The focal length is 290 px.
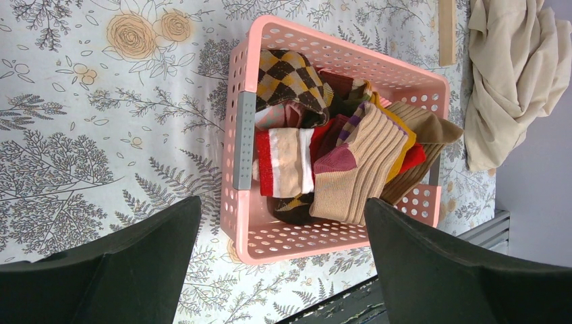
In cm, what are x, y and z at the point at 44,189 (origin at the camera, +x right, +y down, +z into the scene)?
(-19.7, 2.0, 23.2)

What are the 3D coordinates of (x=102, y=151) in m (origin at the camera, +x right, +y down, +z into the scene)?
(-0.162, -0.012, 0.252)

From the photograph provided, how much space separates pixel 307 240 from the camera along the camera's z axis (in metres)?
0.303

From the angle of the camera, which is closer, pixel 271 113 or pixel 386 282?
pixel 386 282

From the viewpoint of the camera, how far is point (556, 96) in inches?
23.18

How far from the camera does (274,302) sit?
0.362 metres

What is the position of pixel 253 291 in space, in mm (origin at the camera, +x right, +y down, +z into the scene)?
(-41, 150, 344)

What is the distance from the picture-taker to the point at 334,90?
334 mm

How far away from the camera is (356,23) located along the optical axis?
0.398 m

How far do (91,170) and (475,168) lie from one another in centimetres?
65.4

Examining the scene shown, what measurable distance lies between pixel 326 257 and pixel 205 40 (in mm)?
309

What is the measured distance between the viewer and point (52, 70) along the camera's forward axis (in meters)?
0.229

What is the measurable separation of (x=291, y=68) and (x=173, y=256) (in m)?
0.212

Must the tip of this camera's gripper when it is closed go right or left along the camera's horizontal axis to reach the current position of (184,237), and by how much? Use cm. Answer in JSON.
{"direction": "left", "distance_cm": 4.3}

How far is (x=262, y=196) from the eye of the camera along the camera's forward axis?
12.37 inches

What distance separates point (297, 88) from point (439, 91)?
0.765 feet

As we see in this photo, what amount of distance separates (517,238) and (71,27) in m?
0.940

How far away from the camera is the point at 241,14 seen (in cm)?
30.8

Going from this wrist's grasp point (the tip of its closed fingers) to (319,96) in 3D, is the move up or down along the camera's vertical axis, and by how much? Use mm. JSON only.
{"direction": "up", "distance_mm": 85}

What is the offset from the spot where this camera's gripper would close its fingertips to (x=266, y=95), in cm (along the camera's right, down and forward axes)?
(-1.7, -8.2, 11.5)

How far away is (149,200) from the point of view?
275 millimetres

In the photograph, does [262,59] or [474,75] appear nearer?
[262,59]

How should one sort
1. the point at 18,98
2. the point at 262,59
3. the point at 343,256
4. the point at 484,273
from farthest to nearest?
the point at 343,256 → the point at 262,59 → the point at 18,98 → the point at 484,273

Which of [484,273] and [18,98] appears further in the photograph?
[18,98]

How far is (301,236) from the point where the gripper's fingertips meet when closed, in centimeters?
17.5

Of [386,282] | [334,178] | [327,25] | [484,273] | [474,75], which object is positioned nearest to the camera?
[484,273]

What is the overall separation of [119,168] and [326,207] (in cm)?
20.8
